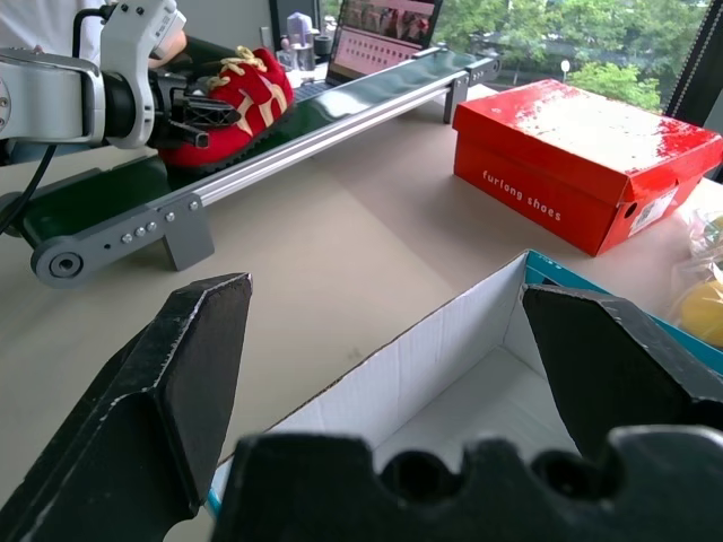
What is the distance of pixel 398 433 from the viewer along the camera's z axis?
0.908 ft

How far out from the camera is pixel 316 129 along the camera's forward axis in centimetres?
47.7

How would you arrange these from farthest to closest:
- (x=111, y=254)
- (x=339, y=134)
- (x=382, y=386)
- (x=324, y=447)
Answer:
(x=339, y=134) > (x=111, y=254) > (x=382, y=386) > (x=324, y=447)

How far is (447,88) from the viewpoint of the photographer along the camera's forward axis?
609 mm

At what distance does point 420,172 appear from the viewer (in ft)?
1.80

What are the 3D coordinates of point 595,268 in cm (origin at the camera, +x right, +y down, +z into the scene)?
(21.4, -0.2, 39.8)

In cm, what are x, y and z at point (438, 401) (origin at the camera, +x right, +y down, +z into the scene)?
(5.4, 8.5, 29.1)

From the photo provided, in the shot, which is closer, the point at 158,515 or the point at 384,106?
the point at 158,515

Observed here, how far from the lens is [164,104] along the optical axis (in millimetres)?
358

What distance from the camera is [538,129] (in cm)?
43.0

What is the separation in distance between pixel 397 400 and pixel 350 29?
2.864 ft

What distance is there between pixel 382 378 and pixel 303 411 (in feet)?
0.16

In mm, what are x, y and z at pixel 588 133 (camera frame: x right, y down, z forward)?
(219, -130, 421)

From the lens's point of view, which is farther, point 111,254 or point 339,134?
point 339,134

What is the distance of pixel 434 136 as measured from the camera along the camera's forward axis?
2.058ft

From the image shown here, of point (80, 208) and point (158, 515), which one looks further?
point (80, 208)

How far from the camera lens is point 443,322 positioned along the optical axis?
24.4cm

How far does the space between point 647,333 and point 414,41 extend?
0.83 metres

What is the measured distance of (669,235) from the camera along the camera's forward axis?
1.410 feet

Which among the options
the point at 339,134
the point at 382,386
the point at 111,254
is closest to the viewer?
the point at 382,386

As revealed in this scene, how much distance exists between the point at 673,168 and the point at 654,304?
0.406 feet

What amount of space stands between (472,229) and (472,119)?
4.76 inches

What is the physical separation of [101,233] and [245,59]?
0.718 feet
